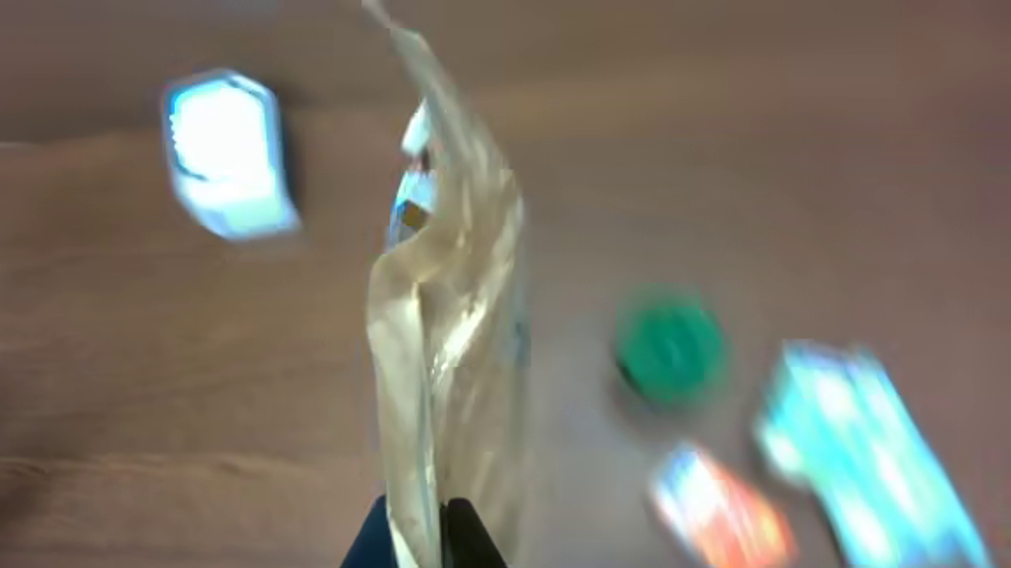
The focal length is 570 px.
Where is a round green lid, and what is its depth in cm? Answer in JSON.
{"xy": [669, 350], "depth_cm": 35.4}
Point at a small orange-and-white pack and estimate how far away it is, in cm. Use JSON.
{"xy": [726, 521], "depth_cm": 38.5}
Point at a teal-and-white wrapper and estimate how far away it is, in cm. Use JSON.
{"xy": [870, 468], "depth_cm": 37.2}
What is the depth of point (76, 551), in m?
0.49
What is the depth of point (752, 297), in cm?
43.4
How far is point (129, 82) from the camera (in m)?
0.63
